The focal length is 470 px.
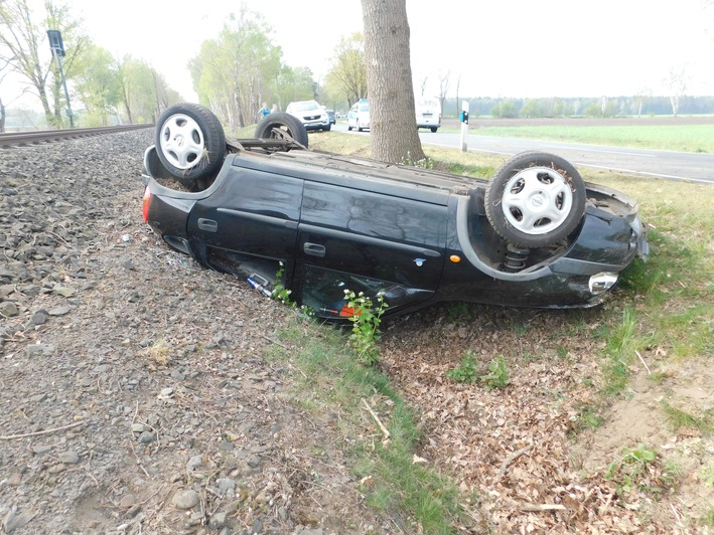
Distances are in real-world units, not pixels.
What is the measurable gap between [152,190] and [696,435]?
4.47m

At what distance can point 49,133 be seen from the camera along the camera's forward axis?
46.9 ft

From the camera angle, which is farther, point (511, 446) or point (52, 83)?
point (52, 83)

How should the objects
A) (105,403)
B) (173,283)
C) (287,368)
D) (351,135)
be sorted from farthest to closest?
(351,135), (173,283), (287,368), (105,403)

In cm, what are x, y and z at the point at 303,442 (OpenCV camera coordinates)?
(-30, 98, 264)

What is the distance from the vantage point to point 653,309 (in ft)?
12.7

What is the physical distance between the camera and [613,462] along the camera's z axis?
116 inches

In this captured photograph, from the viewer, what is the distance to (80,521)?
6.30 ft

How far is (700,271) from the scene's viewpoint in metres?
4.09

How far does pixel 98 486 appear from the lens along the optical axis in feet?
6.78

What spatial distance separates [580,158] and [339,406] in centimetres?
1176

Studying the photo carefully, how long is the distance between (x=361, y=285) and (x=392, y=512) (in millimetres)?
1904

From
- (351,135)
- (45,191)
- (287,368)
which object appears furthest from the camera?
(351,135)

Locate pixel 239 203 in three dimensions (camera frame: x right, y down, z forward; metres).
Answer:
(-0.99, -0.54, 3.97)

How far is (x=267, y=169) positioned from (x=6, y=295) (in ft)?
6.88

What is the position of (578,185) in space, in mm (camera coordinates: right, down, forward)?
(1639, -607, 3494)

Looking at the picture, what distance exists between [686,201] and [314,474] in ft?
17.9

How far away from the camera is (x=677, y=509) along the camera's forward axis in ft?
8.52

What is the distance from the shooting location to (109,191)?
6828mm

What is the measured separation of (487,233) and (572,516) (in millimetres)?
2080

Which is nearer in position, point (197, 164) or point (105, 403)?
point (105, 403)

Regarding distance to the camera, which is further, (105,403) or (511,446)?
(511,446)

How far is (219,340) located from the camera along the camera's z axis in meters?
3.35
